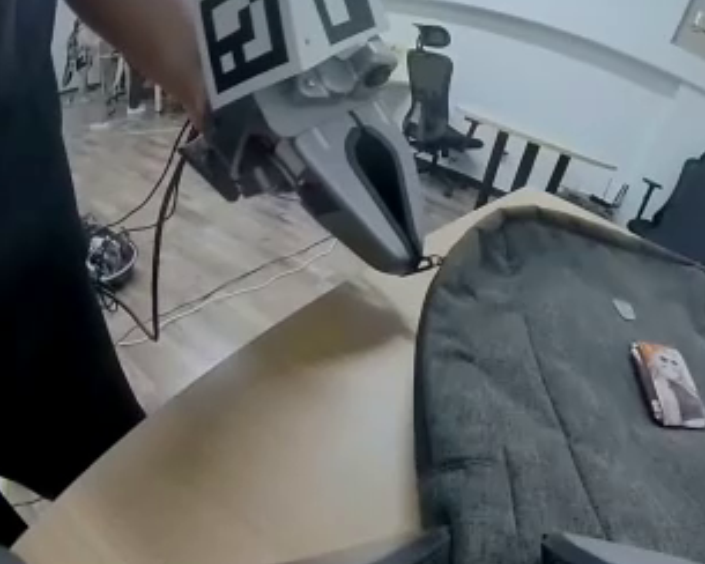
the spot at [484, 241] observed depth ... 0.2 m
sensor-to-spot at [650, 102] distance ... 1.8 m
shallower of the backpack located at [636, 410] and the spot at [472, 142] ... The backpack located at [636, 410]
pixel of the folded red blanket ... Not in the image
